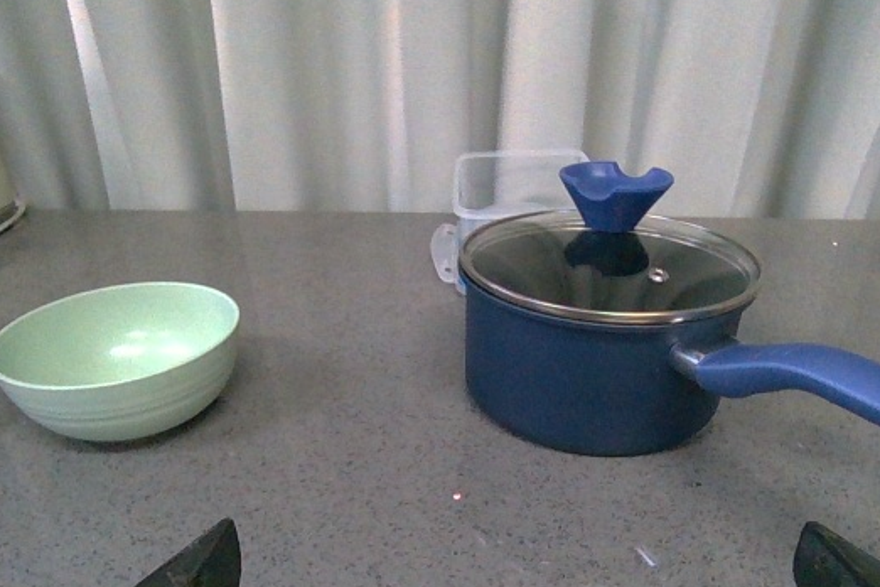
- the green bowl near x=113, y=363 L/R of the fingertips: left
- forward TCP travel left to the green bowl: 31.0 centimetres
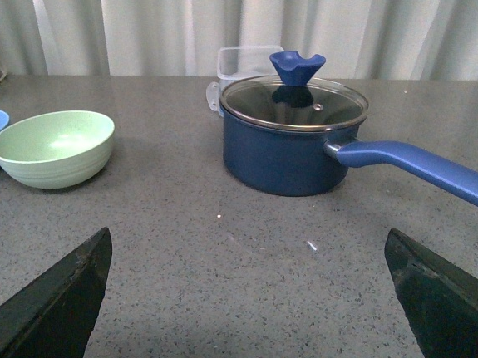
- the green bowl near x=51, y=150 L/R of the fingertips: left
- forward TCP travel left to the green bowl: 31.3 centimetres
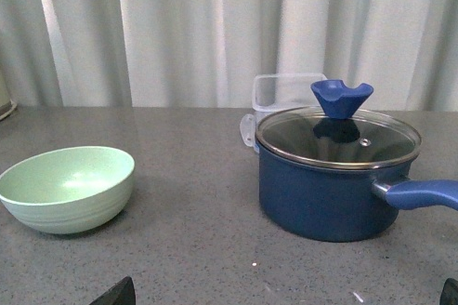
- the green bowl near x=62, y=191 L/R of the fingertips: left
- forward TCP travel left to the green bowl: 30.9 centimetres
